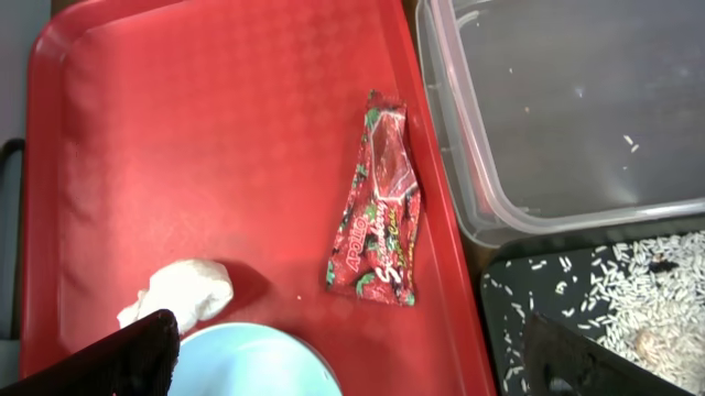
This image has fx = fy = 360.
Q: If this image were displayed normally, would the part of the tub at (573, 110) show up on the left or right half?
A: right
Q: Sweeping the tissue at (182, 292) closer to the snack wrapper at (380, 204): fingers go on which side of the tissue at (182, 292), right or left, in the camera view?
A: left
